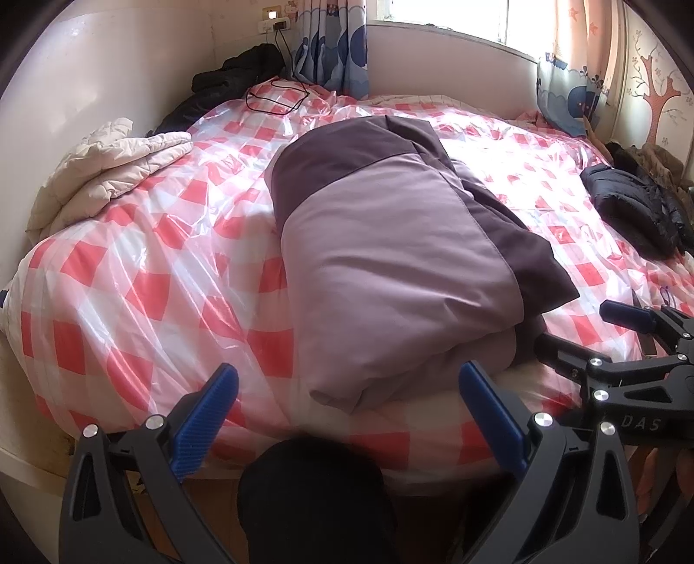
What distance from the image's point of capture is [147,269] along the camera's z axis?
255 mm

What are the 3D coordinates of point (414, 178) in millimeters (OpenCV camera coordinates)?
(66, -109, 240)

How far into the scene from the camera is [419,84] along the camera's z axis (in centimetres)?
88.3

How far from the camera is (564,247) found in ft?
1.26

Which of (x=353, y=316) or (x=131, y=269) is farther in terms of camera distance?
(x=131, y=269)

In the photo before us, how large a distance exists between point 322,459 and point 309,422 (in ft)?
0.12

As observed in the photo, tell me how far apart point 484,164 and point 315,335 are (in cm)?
68.0

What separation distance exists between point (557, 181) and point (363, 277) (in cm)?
77.4

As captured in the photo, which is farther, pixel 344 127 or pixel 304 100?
pixel 304 100

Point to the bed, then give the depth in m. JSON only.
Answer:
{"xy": [130, 282], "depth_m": 0.236}

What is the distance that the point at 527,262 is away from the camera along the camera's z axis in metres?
0.19

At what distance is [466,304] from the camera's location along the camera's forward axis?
18.1cm

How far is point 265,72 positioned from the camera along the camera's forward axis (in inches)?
29.75

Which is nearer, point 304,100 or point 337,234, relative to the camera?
point 337,234

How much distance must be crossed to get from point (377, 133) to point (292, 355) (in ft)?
0.89

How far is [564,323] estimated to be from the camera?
26.5 centimetres

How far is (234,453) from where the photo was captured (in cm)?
21.5

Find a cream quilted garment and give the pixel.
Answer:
(109,169)

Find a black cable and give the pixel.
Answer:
(278, 98)

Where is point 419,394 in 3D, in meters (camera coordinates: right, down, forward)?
(0.065, 0.094, 0.223)

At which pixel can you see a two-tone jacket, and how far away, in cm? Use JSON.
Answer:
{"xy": [391, 243], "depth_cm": 21.3}
